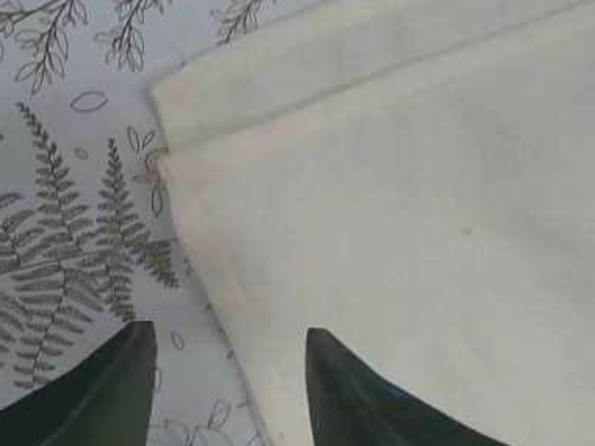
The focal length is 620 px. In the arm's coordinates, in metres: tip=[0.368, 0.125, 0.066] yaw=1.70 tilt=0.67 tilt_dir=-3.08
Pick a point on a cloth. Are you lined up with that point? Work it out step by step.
Cloth: at (473, 166)
Spot straight below the gripper: (221, 290)
Offset right in the picture ≈ 0.079 m
Offset up in the picture ≈ 0.039 m
Picture right, in the arm's axes = (cos(yaw), sin(yaw)) = (cos(1.70), sin(1.70)) = (-0.129, 0.992)
Picture up, in the arm's axes = (-sin(yaw), cos(yaw)) = (-0.992, -0.129)
Move = offset right * picture right + offset up * picture up = 0.079 * (-0.129, 0.992) + 0.039 * (-0.992, -0.129) = (-0.049, 0.073) m
New position = tip + move = (0.368, 0.125) + (-0.049, 0.073) = (0.319, 0.198) m
Length of the move = sqrt((-0.049)^2 + 0.073^2) = 0.088 m
Lined up (within 0.02 m)? 0.088 >= 0.02, so no
